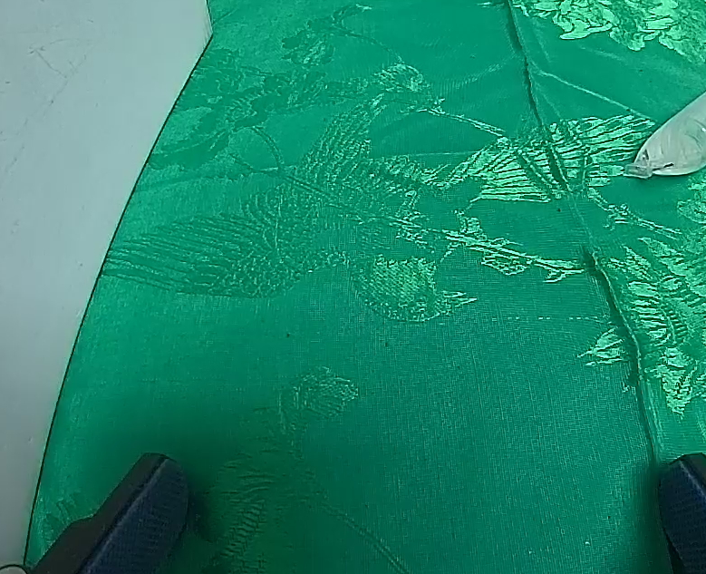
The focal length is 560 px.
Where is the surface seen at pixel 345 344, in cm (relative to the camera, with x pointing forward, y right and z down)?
(13.2, -0.2, 1.3)

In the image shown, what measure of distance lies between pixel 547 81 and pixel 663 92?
0.159 ft

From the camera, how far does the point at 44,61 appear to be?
120 millimetres

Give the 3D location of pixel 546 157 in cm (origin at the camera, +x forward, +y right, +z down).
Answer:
(16.5, 6.0, -4.1)

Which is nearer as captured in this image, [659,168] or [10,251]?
[10,251]

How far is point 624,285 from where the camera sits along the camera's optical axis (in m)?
0.13

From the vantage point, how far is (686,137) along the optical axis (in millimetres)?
141

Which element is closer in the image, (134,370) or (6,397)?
(6,397)

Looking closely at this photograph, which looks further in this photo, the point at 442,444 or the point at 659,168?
the point at 659,168

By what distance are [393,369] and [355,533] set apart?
0.04 meters

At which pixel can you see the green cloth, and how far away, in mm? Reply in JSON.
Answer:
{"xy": [413, 220], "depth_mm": 153}

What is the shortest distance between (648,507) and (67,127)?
17.0 cm

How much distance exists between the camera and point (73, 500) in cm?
11.3

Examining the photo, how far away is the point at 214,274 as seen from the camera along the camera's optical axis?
0.489 ft

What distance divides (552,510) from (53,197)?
13.9 cm

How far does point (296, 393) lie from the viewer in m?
0.12

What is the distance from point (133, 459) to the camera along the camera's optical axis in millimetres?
119

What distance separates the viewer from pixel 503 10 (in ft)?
0.75
